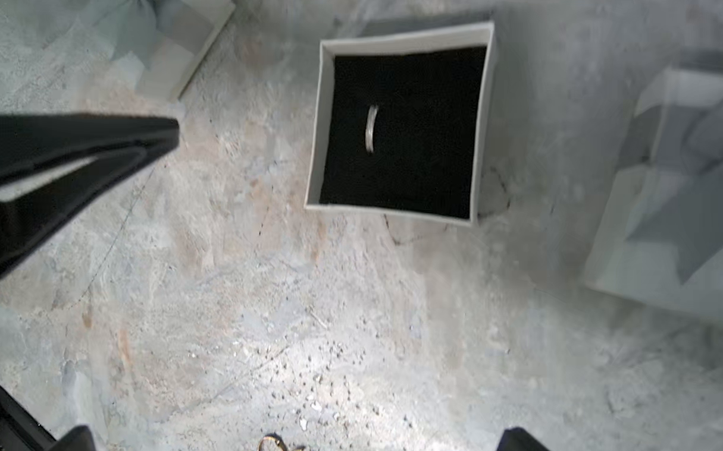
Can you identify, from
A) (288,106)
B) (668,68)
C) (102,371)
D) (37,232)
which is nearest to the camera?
(37,232)

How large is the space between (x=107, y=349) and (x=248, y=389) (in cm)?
12.2

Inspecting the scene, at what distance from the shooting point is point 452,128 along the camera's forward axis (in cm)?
18.9

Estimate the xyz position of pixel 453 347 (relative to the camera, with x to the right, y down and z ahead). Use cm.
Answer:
(4.1, 5.3, 19.7)

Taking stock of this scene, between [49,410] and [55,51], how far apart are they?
0.891ft

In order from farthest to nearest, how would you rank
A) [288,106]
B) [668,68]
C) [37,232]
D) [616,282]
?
[288,106] → [668,68] → [616,282] → [37,232]

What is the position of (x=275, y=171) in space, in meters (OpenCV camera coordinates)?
(-0.050, -0.029, 0.226)

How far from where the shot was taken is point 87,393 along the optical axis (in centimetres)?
26.7

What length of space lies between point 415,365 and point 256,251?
10.3cm

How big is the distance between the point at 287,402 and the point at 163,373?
9.2 centimetres

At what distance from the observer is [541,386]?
0.613 feet

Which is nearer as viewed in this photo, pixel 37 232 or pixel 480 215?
pixel 37 232

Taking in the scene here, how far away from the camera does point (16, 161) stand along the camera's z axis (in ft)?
0.291

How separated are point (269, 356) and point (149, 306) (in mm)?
97

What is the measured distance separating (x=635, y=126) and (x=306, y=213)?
143mm

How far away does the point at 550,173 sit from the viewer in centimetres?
18.8

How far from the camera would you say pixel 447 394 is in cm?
19.7

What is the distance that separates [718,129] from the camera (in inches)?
5.89

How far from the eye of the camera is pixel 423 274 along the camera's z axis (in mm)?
202

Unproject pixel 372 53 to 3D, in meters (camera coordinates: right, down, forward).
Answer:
(0.004, -0.078, 0.199)

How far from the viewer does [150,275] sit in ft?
0.826

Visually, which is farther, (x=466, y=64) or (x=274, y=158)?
(x=274, y=158)

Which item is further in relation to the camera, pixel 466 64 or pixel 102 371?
pixel 102 371
